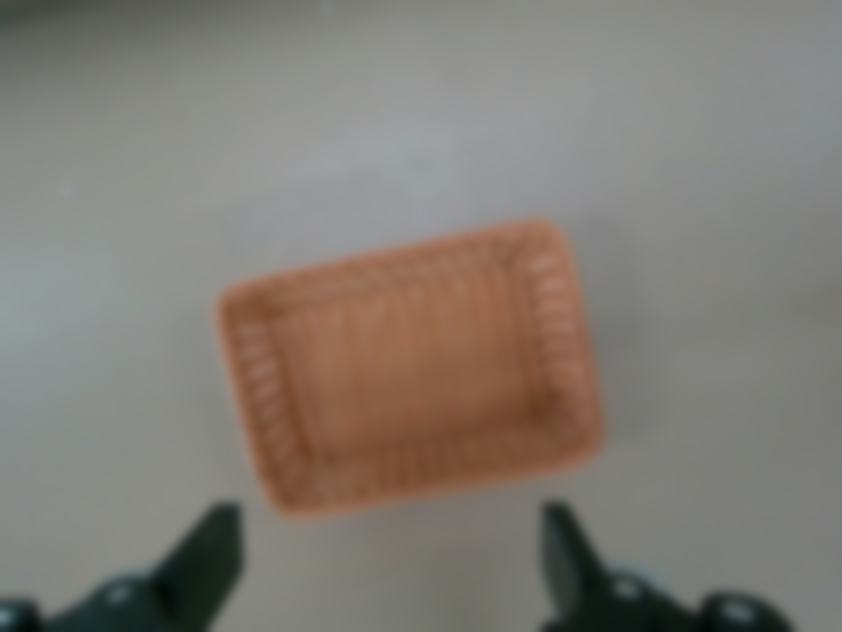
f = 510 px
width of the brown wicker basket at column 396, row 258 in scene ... 0.240 metres.
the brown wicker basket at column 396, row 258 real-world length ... 0.341 metres.
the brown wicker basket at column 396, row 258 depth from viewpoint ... 0.472 metres.
